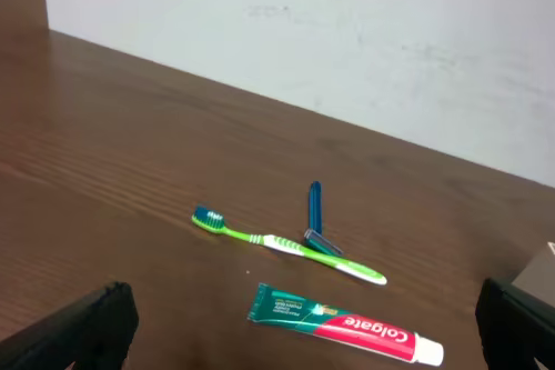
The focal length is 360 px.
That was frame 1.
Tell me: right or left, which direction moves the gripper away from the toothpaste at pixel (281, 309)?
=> Right
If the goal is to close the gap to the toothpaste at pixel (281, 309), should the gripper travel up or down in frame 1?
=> Down
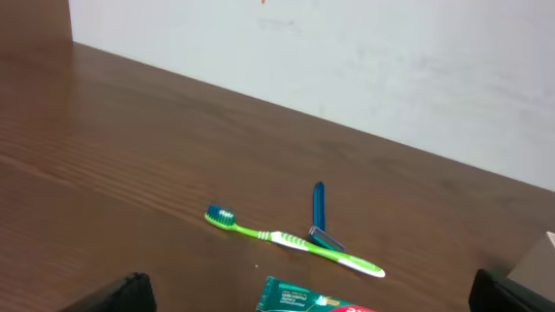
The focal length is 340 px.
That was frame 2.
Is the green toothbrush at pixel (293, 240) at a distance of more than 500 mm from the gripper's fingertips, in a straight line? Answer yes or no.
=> No
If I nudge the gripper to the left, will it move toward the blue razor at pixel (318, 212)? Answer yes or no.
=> No
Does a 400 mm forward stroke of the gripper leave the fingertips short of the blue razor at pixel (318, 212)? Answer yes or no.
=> No
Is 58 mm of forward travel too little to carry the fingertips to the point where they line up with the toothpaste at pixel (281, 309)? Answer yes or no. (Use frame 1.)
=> Yes
